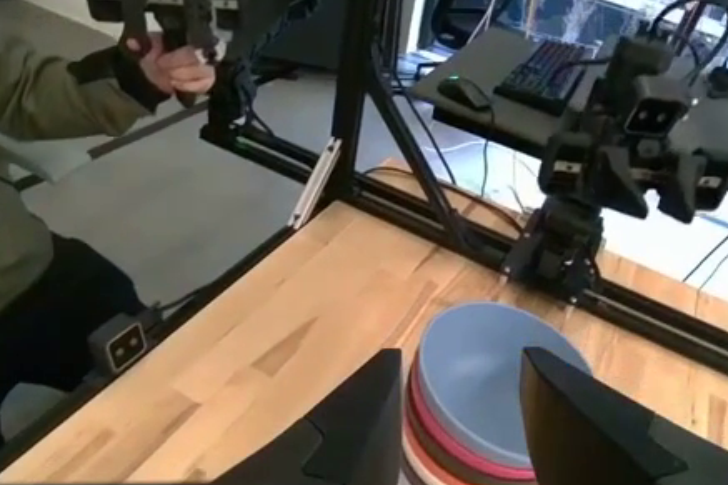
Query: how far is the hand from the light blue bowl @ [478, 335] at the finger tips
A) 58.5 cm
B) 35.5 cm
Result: B
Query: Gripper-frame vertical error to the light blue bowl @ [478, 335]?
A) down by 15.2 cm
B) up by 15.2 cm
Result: A
